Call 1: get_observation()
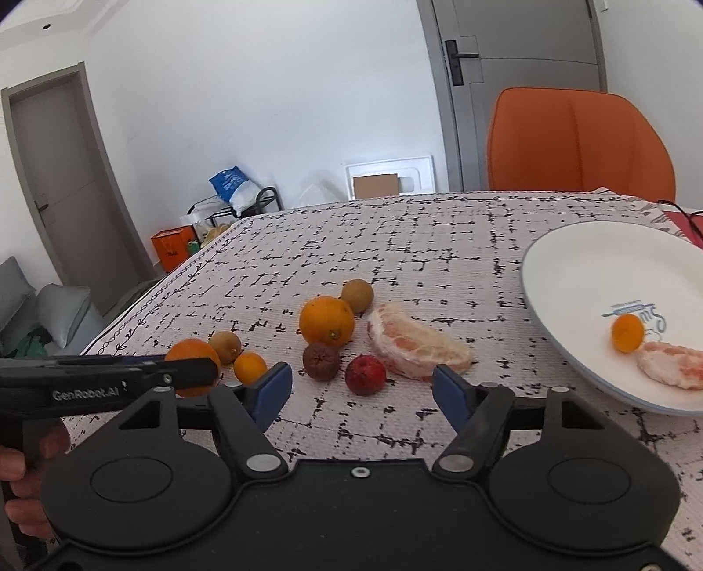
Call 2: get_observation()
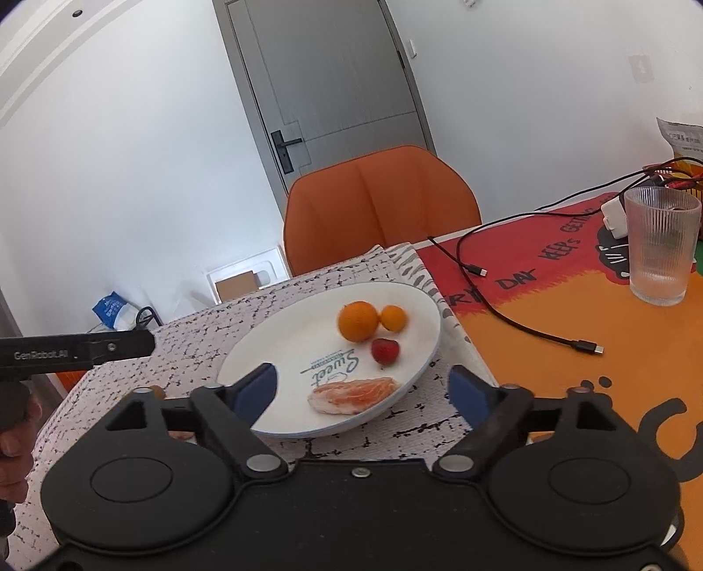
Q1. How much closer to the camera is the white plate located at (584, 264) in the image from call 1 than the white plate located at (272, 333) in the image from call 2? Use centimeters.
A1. 11.7 centimeters

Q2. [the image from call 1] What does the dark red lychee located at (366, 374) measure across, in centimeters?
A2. 2.5 centimeters

